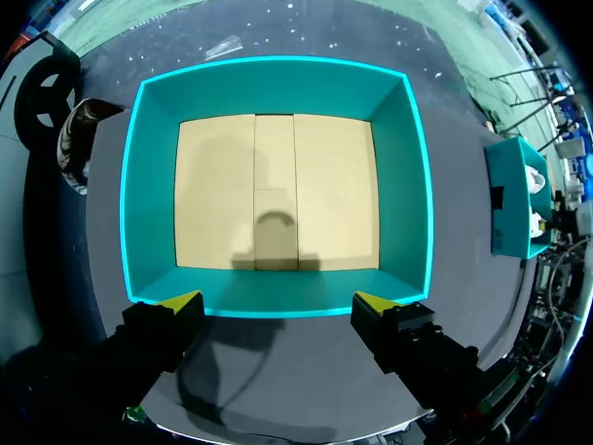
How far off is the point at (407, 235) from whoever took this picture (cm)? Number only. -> 25.3
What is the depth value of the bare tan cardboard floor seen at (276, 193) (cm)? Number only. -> 32.3
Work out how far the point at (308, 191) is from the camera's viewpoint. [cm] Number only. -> 32.8
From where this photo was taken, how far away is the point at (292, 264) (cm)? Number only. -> 32.6
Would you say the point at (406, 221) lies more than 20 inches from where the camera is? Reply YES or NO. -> NO
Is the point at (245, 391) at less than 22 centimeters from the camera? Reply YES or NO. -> NO
